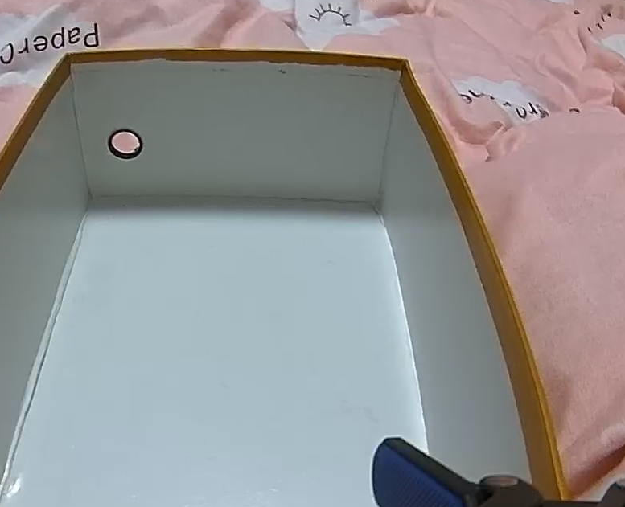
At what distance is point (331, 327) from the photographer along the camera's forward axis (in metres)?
0.350

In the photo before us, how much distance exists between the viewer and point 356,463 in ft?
0.943

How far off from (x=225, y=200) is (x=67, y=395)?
18.1 centimetres

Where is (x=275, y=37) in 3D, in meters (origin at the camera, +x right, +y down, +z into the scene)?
(-0.028, -0.201, 0.538)

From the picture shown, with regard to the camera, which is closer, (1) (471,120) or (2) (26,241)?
(2) (26,241)

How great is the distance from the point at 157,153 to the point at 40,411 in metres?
0.191

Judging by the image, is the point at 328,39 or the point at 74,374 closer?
the point at 74,374

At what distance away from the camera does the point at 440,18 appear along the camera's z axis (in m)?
0.730

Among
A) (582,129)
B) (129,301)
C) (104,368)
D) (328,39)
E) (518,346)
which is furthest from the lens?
(328,39)

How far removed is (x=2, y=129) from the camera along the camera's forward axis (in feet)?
1.553

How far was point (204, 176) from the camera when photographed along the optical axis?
0.411m

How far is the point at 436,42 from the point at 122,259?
1.499ft

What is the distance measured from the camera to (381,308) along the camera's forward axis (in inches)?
14.36

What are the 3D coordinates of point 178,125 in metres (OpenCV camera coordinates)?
(-0.086, -0.085, 0.384)

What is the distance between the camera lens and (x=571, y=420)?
232 mm

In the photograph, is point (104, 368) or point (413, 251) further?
point (413, 251)

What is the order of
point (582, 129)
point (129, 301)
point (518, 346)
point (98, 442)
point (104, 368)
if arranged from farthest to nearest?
1. point (582, 129)
2. point (129, 301)
3. point (104, 368)
4. point (98, 442)
5. point (518, 346)

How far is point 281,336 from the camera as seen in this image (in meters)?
0.342

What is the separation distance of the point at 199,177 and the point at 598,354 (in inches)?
11.07

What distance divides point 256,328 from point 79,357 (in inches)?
4.04

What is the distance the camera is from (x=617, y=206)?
31.5 cm

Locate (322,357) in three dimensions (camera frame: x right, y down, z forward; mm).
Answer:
(6, 58, 333)

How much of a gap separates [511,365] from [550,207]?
148 millimetres
